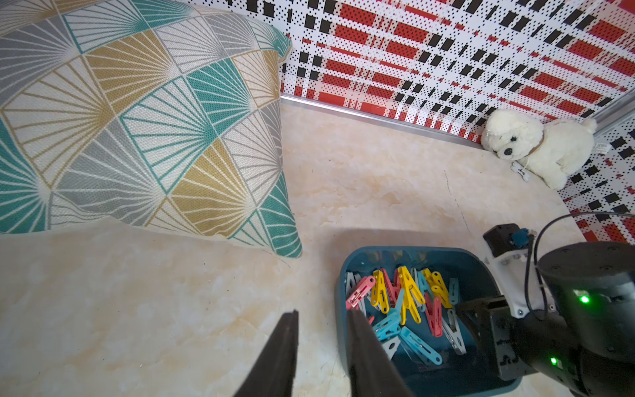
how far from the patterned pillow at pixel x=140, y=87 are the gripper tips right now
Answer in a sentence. The distance separating the patterned pillow at pixel x=140, y=87 from the fingertips is 25.3 cm.
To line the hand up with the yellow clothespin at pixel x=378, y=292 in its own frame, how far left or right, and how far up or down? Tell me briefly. It's 8.2 cm right and 17.3 cm down.
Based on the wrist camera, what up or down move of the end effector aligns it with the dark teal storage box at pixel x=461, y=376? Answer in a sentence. In the wrist view, the vertical jog that puts the tool tip in line with the dark teal storage box at pixel x=461, y=376 is 25.6 cm down.
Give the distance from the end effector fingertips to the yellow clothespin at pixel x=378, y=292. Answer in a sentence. Distance from the claw tips to the yellow clothespin at pixel x=378, y=292 is estimated at 25.3 cm.
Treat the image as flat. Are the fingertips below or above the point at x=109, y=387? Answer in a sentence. In the image, the fingertips are above the point at x=109, y=387.
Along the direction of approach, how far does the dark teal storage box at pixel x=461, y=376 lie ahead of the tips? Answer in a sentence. The approach-axis offset between the TCP and the dark teal storage box at pixel x=461, y=376 is 10.4 cm.
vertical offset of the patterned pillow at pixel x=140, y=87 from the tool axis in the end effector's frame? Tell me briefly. You'd move 7.9 cm up.
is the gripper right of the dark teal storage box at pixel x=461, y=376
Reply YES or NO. NO
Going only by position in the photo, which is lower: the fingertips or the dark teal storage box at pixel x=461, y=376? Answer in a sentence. In the photo, the dark teal storage box at pixel x=461, y=376 appears lower than the fingertips.
